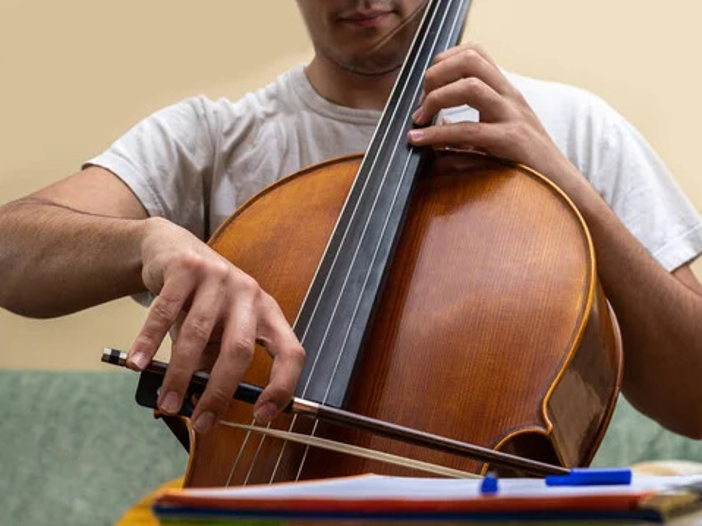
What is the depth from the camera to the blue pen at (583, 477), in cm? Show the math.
Edges: (545, 478), (632, 476)
True size across the view: about 6.3 cm
Size in the image = sqrt((632 - 545)^2 + (478 - 476)^2) = 87 px
Focal length: about 1790 px
Distance = focal length * true size / size in the image = 1790 * 6.3 / 87 = 129.6 cm
